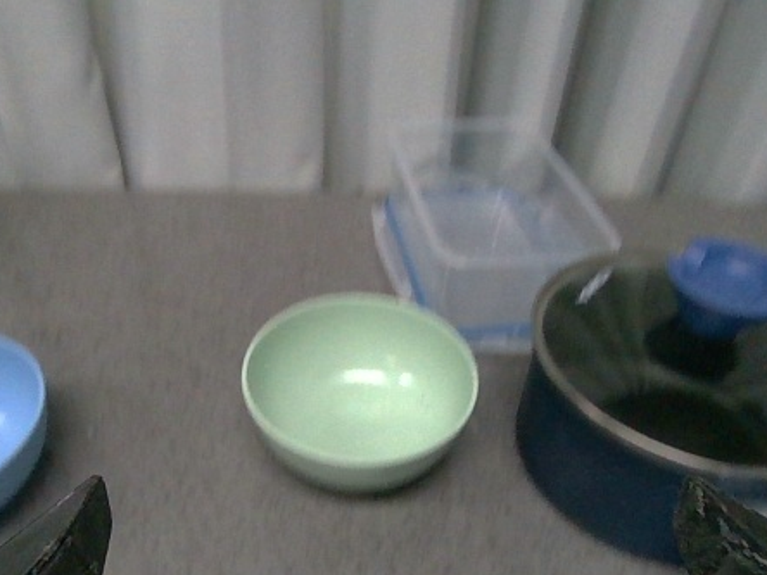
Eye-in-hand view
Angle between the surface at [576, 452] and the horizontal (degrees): 87°
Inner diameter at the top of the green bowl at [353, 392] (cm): 12.2 cm
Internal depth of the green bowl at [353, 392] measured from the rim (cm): 5.0 cm
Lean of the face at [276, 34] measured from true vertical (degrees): 0°
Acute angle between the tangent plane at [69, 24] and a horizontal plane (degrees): 88°
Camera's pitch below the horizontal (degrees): 37°
